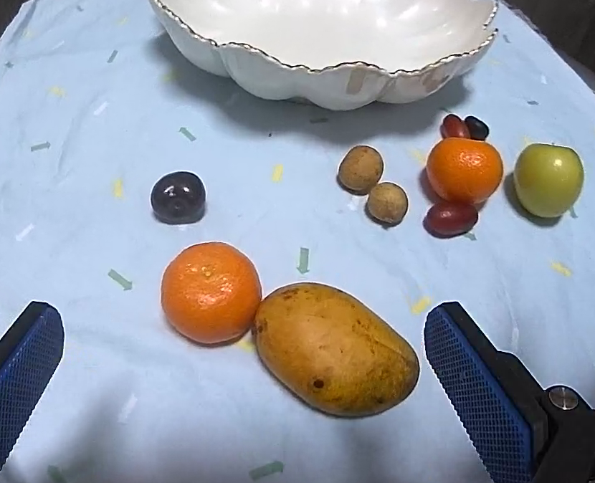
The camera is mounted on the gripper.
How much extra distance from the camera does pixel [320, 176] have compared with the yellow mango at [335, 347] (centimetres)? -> About 9.6 cm.
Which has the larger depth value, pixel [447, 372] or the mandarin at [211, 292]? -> The mandarin at [211, 292].
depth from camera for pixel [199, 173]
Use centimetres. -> About 25.7 cm.
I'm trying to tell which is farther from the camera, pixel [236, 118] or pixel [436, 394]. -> Pixel [236, 118].
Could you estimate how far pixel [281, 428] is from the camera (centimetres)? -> About 17.8 cm.
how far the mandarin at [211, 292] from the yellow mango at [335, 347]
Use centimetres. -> About 5.5 cm.
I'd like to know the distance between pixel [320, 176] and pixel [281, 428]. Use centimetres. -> About 14.8 cm.
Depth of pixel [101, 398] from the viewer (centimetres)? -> About 17.6 cm.
